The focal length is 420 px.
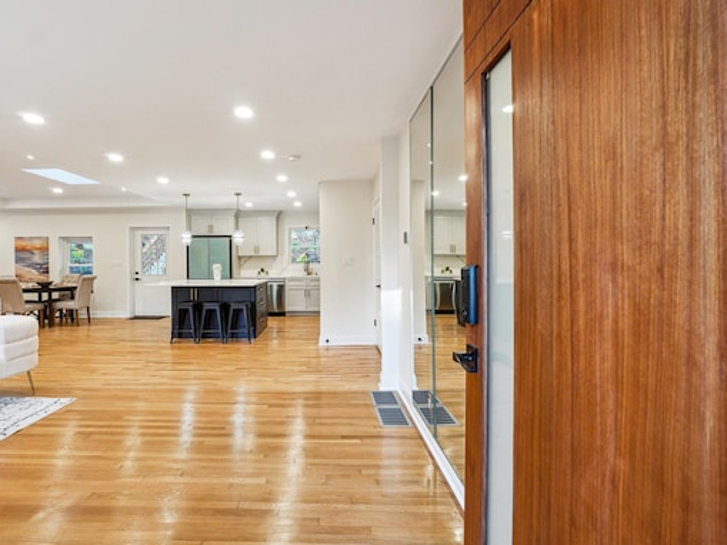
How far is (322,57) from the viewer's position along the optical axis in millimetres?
2492

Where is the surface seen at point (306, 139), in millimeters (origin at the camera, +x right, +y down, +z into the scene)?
(-567, -1284, 4067)

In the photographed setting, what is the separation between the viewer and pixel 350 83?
9.41 ft

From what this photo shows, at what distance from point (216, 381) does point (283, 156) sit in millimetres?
2552

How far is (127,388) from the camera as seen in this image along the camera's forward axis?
150 inches

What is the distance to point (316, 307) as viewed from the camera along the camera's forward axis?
9414 millimetres

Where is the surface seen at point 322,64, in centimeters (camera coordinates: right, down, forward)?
(-26, -126, 258)

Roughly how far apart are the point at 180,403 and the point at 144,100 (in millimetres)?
2422

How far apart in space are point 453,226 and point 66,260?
9375mm

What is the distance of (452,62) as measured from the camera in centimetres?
245

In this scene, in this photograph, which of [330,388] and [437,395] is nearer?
[437,395]

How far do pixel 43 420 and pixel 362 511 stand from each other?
260cm

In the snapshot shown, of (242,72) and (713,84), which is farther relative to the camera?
(242,72)

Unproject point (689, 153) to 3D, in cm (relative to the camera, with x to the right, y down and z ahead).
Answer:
(38, -14, 53)

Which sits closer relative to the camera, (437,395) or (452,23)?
(452,23)

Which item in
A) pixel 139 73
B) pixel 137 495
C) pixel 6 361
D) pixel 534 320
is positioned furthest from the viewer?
pixel 6 361

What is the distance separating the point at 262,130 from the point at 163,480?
2.89 m

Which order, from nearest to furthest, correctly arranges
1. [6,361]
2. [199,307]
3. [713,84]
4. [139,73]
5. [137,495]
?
1. [713,84]
2. [137,495]
3. [139,73]
4. [6,361]
5. [199,307]

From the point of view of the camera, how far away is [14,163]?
4960 mm

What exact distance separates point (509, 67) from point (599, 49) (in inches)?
18.9

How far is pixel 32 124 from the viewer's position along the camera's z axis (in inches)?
134

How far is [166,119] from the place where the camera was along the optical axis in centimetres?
341

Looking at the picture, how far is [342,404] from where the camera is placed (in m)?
3.49
